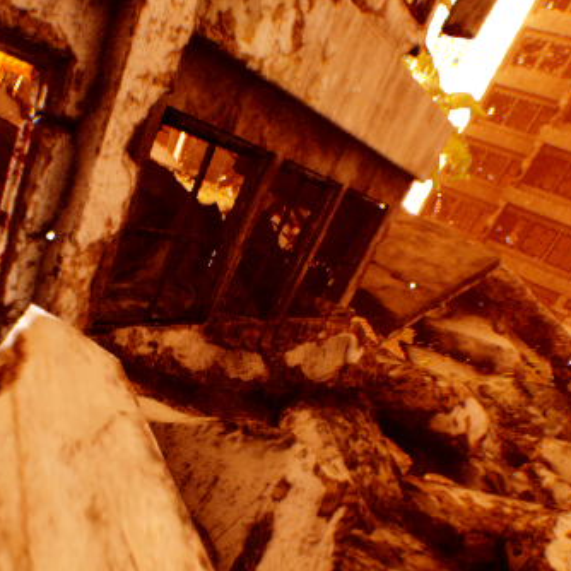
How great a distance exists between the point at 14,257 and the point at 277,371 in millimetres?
2295

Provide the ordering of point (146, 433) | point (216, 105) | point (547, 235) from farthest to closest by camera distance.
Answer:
point (547, 235) → point (216, 105) → point (146, 433)

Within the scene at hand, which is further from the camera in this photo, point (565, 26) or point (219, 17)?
point (565, 26)

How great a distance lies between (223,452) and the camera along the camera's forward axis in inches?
107

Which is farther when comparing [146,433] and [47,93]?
[47,93]

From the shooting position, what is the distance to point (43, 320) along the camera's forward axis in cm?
203

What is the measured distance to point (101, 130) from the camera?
2.77 metres

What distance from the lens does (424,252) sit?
36.0 ft

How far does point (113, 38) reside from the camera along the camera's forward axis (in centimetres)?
275

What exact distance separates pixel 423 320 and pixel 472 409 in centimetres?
548

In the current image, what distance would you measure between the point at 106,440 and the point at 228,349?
2339 millimetres

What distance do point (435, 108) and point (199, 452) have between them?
16.1 ft

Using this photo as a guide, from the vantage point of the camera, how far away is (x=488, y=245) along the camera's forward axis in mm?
32421

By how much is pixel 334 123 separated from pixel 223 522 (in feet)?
10.9

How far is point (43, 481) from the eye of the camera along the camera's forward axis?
1666mm

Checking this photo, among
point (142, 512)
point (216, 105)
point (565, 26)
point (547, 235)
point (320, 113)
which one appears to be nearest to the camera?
point (142, 512)

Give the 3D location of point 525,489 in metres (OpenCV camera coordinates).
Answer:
(2.45, 2.17, 5.97)

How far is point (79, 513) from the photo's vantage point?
1.70 metres

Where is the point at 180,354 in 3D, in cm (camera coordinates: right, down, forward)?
(-82, 54, 413)

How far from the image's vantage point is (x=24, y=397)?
1.78m

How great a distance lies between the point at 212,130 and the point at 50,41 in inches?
57.2

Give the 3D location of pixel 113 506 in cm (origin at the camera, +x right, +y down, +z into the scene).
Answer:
(-62, 80, 182)

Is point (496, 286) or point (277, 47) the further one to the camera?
point (496, 286)
